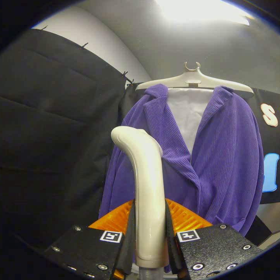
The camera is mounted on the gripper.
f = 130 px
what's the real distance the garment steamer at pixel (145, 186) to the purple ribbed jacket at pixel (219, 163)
16.1 centimeters

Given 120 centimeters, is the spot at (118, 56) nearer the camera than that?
nope

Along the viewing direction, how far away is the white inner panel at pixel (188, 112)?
28.4 centimeters

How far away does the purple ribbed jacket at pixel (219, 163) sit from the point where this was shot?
19.9 centimeters

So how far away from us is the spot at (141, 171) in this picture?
13.2 centimeters

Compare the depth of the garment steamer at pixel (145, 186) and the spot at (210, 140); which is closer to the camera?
the garment steamer at pixel (145, 186)

